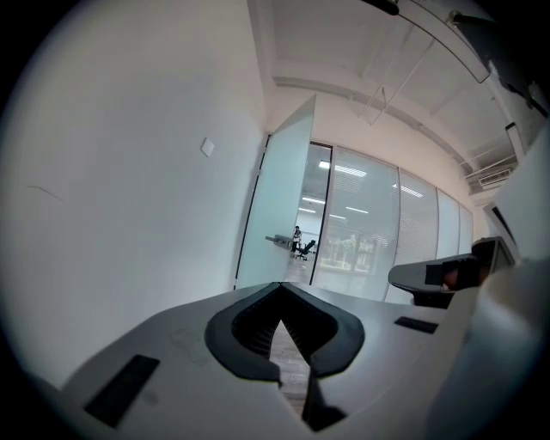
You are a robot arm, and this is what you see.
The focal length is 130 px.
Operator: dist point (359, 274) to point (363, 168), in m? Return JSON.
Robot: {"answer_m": 1.433}
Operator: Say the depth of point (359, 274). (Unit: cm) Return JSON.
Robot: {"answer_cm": 140.6}
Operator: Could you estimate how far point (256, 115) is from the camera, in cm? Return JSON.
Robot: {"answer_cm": 119.5}
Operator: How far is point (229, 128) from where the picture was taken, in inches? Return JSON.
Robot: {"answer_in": 32.4}
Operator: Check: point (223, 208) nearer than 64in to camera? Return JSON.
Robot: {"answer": true}
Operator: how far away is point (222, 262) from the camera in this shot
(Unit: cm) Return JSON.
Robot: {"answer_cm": 118.5}
